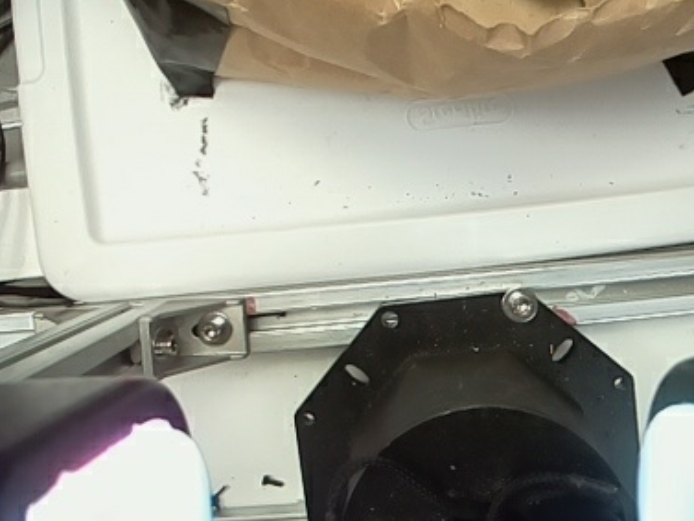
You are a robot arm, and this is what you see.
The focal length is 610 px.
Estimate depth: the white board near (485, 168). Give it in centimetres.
29.1 cm, roughly.

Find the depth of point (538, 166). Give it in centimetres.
Maybe 28.8 cm.

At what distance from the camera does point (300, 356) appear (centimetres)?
Maybe 32.7 cm.

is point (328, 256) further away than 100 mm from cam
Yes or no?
Yes.

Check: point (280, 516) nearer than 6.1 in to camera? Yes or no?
No.

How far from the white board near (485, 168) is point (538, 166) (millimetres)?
That's roughly 26 mm.

